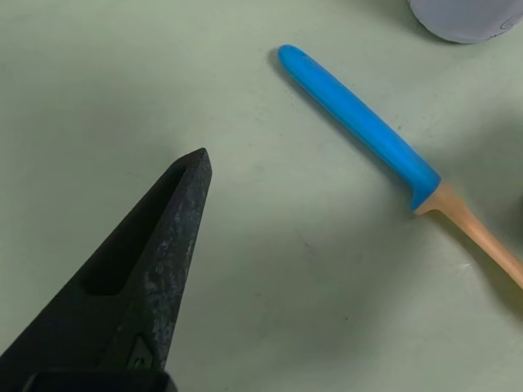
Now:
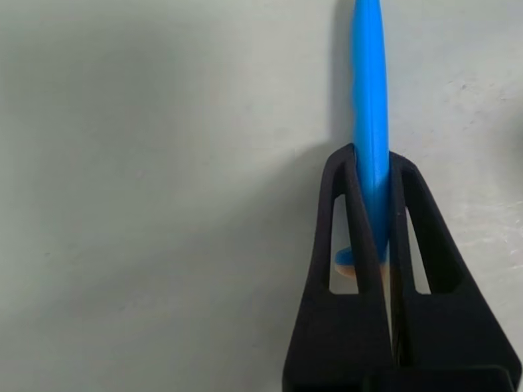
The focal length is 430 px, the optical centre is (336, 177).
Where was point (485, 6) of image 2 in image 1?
[412, 66]
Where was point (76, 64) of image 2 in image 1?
[96, 123]
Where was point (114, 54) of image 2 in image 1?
[126, 115]
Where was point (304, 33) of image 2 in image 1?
[273, 92]
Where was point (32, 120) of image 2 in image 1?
[62, 168]
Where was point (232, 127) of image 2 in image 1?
[219, 166]
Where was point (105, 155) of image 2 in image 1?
[119, 193]
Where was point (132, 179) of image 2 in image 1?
hidden
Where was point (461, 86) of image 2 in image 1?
[397, 127]
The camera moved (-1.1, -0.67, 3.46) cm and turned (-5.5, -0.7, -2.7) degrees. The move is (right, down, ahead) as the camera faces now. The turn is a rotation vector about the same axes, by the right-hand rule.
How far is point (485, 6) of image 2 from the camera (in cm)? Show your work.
Same point in image 1: (412, 66)
Lens distortion: small
With the camera's turn undone = (412, 66) rotated by (5.5, 0.7, 2.7) degrees = (426, 24)
Disparity in x = 426 - 485 = -59 px
Pixels from centre = 426 - 336 = 90 px
Depth = (focal length × move right - pixels from centre × move ahead) / disparity = (430 × (-1.1) - 90 × 3.46) / (-59) = (-473 - 311.4) / (-59) = -784.4 / (-59) = 13.3 cm
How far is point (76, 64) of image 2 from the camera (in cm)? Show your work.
Same point in image 1: (96, 123)
Lens distortion: small
With the camera's turn undone = (96, 123) rotated by (5.5, 0.7, 2.7) degrees = (102, 70)
Disparity in x = 102 - 76 = 26 px
Pixels from centre = 102 - 336 = -234 px
Depth = (focal length × move right - pixels from centre × move ahead) / disparity = (430 × (-1.1) - (-234) × 3.46) / 26 = (-473 - (-809.64)) / 26 = 336.64 / 26 = 12.9 cm
